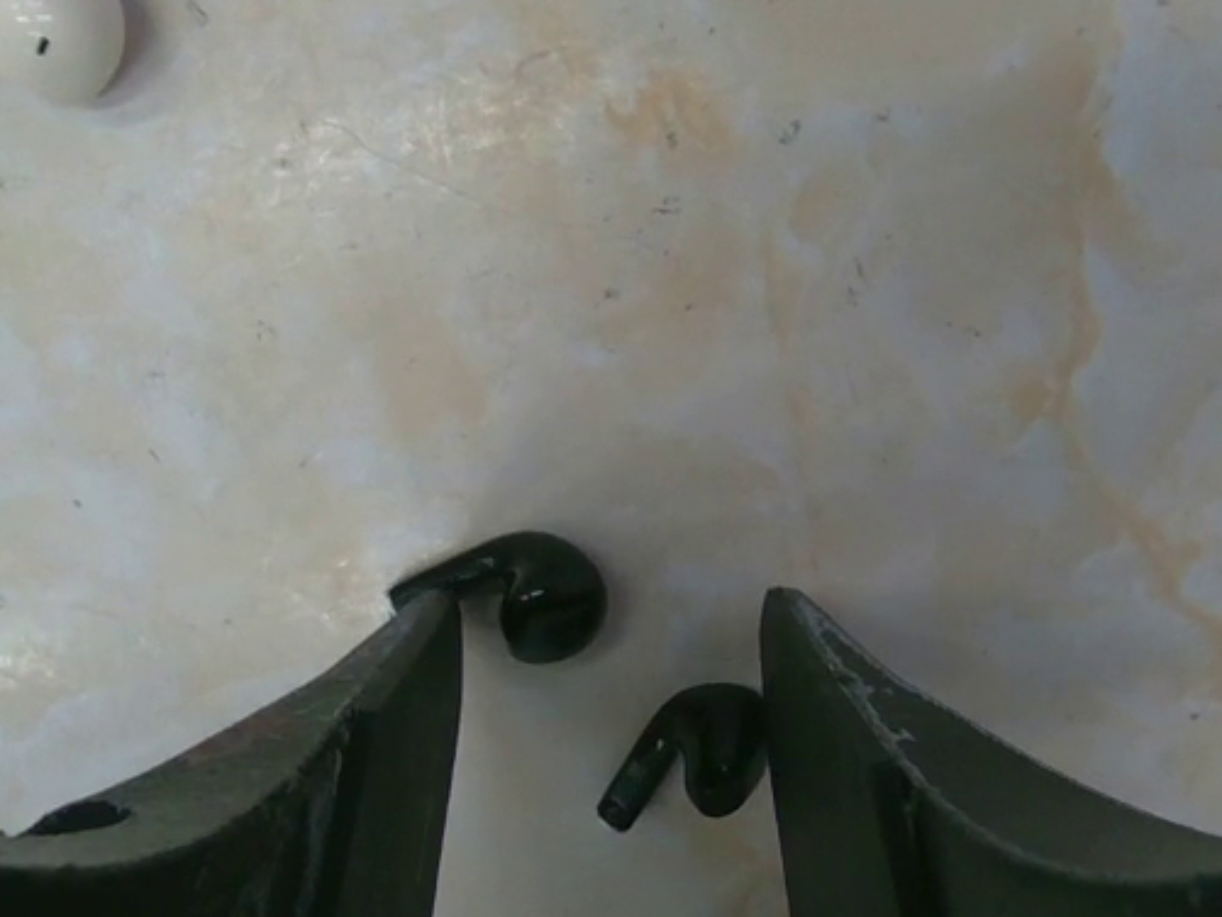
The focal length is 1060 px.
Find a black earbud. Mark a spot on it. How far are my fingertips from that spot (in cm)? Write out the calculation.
Where the fingertips would meet: at (611, 619), depth ≈ 14.9 cm
Black earbud: at (528, 564), depth ≈ 14.7 cm
Ahead = object depth - fingertip depth = 14.7 - 14.9 = -0.2 cm
Right of the fingertips ≈ -1.2 cm
Down from the fingertips ≈ -0.8 cm
Distance = sqrt(ahead^2 + right^2 + down^2) = sqrt((-0.2)^2 + (-1.2)^2 + (-0.8)^2) = 1.5 cm
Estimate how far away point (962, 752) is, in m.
0.09
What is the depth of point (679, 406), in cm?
14.5
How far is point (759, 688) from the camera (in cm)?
15.6
